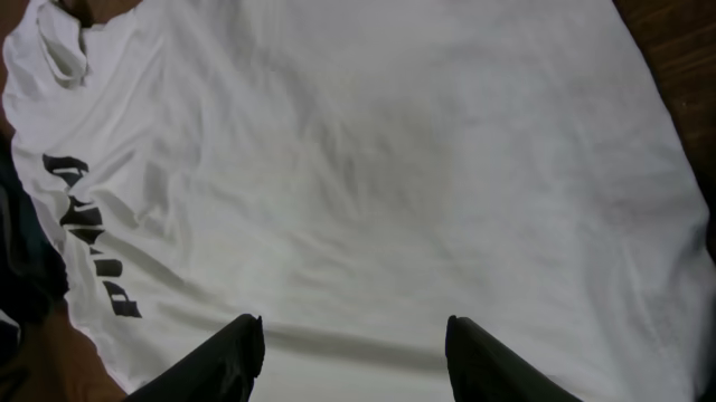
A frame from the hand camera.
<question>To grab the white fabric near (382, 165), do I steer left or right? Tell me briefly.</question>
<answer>The white fabric near (382, 165)? right.</answer>
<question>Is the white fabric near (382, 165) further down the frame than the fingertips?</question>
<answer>No.</answer>
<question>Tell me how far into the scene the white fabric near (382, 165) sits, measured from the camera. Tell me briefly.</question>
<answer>18.2 centimetres.</answer>
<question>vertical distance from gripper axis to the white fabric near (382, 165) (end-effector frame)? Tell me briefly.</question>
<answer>Move 1.1 centimetres up.</answer>
